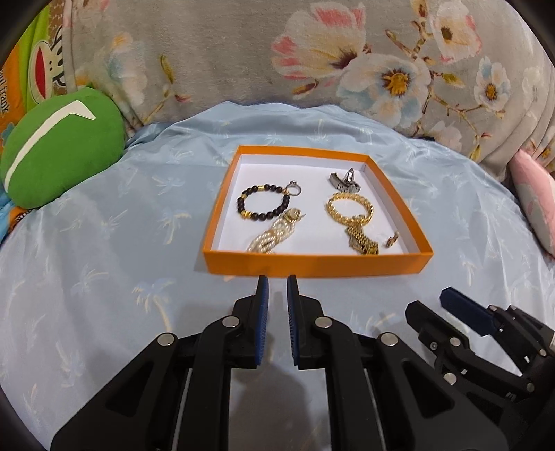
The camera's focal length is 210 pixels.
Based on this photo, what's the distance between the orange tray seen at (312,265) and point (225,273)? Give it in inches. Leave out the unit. 2.8
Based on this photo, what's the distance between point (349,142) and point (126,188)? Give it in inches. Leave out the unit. 14.6
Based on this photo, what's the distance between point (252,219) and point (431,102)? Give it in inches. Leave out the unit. 19.4
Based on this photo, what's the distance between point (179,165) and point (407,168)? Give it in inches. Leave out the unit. 15.2
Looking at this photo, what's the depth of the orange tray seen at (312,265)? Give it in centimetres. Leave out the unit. 16.2
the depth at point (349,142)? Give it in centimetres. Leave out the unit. 34.0
